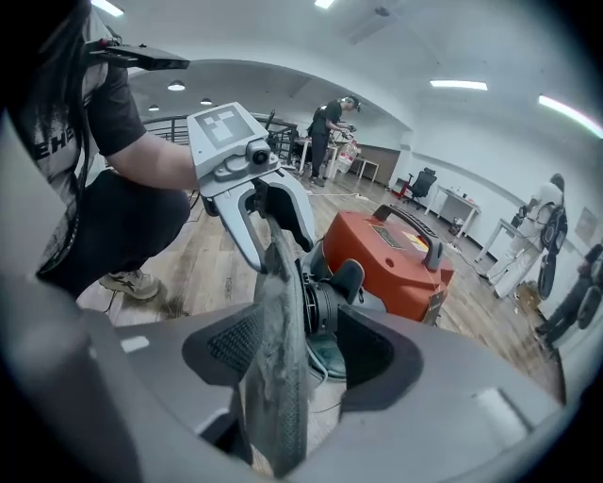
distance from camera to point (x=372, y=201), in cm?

roughly 234.0 centimeters

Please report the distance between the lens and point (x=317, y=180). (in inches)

roughly 99.5 inches

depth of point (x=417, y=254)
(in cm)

roughly 18.3 centimeters

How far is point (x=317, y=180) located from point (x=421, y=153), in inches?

roughly 151.2 inches

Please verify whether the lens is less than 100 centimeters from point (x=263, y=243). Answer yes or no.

yes

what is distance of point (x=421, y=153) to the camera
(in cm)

roughly 323.2 centimeters

